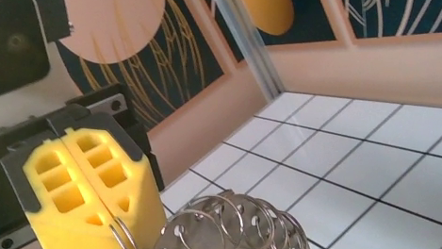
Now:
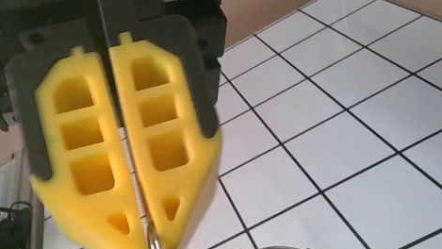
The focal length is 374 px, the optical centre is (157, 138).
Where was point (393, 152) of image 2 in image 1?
[373, 201]
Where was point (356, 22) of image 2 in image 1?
[304, 114]
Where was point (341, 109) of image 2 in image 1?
[317, 179]
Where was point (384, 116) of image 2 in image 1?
[355, 176]
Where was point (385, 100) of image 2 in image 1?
[351, 164]
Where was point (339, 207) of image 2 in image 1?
out of view
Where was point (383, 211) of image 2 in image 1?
out of view
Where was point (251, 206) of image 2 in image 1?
out of view
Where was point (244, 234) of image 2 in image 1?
out of view
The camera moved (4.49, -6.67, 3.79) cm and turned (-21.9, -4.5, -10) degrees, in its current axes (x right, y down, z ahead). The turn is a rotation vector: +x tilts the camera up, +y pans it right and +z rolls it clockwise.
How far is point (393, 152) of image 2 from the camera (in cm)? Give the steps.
Same point in image 1: (373, 201)
Lens distortion: small
Without the rotation = (373, 201) rotated by (21.9, 4.5, 10) degrees = (409, 98)
Disparity in y = 98 - 152 = -54 px
Pixels from centre = 98 - 138 = -40 px
Depth = (focal length * move down - pixels from centre * move ahead) / disparity = (374 * (-6.67) - (-40) * 3.79) / (-54) = (-2494.58 - (-151.6)) / (-54) = -2342.98 / (-54) = 43.4 cm
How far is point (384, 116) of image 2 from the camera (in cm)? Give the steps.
Same point in image 1: (355, 176)
Lens distortion: small
Without the rotation = (355, 176) rotated by (21.9, 4.5, 10) degrees = (401, 69)
Disparity in y = 69 - 116 = -47 px
Pixels from centre = 69 - 138 = -69 px
Depth = (focal length * move down - pixels from centre * move ahead) / disparity = (374 * (-6.67) - (-69) * 3.79) / (-47) = (-2494.58 - (-261.51)) / (-47) = -2233.07 / (-47) = 47.5 cm
